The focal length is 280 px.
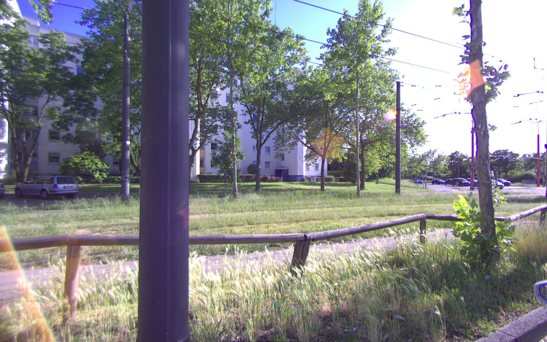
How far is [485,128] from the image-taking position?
172 inches

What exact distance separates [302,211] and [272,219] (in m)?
1.79

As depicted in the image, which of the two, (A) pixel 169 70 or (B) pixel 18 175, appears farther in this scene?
(B) pixel 18 175

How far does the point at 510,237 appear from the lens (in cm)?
509

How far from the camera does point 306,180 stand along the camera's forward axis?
45617mm

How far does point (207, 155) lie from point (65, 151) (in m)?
18.8

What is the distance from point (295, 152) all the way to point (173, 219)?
146 feet

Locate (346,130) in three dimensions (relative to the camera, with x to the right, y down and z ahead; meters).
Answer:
(8.45, -4.86, 33.47)

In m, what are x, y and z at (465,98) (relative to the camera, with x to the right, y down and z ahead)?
(3.10, -1.17, 4.57)

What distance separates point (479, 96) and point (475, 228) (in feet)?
6.44

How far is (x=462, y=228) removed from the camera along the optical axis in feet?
15.2

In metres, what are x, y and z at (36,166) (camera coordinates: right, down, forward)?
(-28.85, -0.76, 33.90)

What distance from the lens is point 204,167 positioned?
46.0 m

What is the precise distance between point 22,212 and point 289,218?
8377mm

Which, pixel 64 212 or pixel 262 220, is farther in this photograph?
pixel 64 212

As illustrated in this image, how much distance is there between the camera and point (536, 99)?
58.1 ft

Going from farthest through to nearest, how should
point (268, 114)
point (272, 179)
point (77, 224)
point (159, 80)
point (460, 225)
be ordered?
point (272, 179), point (268, 114), point (77, 224), point (460, 225), point (159, 80)

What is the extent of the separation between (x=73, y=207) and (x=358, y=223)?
10.8m

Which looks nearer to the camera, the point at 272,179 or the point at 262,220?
the point at 262,220

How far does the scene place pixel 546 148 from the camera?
76.9 feet

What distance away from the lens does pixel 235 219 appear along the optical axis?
8218 millimetres

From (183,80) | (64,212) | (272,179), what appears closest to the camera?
(183,80)

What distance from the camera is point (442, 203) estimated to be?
15253 millimetres
